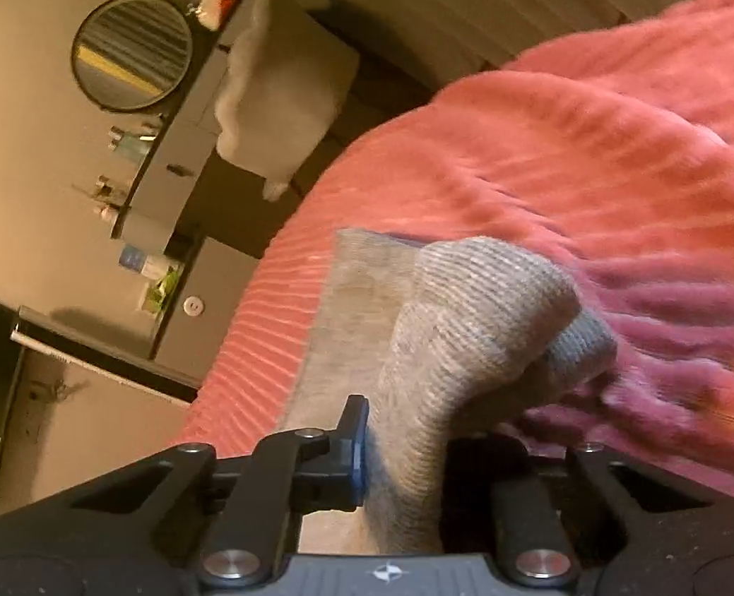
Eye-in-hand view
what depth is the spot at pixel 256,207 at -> Somewhere near 143.8 centimetres.
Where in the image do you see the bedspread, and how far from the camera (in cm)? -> 733,161, 12.9 centimetres
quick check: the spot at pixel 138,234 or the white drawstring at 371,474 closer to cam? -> This image doesn't seem to have a white drawstring in it.
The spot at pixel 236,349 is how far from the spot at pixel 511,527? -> Around 55.2 centimetres, point to point.
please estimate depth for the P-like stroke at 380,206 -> This image doesn't seem to have a P-like stroke in it.
